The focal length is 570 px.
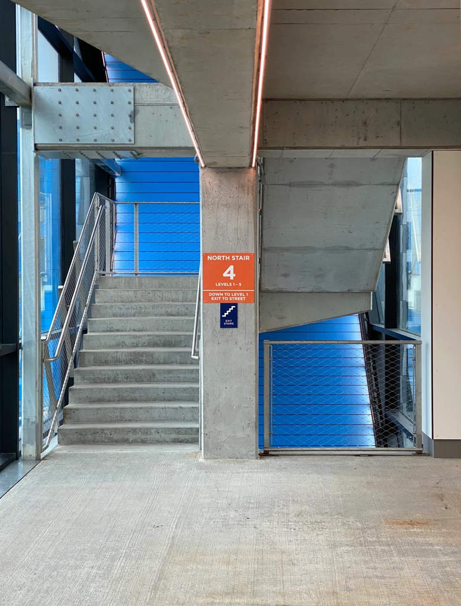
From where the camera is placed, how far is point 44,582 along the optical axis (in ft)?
9.45

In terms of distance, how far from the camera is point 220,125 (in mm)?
3340

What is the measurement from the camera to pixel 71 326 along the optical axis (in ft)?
21.1

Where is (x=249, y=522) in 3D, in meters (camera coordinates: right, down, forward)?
(0.12, 1.39, 3.62)

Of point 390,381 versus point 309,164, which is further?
point 390,381

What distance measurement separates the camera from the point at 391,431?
841 centimetres

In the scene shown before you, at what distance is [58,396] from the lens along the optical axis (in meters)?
6.25

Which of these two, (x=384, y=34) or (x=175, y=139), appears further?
(x=175, y=139)

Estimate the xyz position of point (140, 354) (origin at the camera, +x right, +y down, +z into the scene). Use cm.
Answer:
(-100, 58, 637)

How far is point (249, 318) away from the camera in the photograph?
4969 mm

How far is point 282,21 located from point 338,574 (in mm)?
2994

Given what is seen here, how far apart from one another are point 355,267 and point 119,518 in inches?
174

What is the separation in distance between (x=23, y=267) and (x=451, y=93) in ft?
12.6

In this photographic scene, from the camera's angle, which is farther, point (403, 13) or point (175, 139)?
point (175, 139)

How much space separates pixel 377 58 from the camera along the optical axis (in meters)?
3.79

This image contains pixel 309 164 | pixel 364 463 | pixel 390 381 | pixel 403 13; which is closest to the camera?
pixel 403 13

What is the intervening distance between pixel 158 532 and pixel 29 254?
2657 millimetres

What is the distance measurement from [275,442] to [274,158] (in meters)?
4.74

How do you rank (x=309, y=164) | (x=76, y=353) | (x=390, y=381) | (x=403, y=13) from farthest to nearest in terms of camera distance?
(x=390, y=381) > (x=76, y=353) > (x=309, y=164) > (x=403, y=13)

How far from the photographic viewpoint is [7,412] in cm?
488

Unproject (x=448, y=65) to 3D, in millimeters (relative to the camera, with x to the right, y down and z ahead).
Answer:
(1514, -1649, 3988)

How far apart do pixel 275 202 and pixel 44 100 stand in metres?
2.50

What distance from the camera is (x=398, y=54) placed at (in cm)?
371
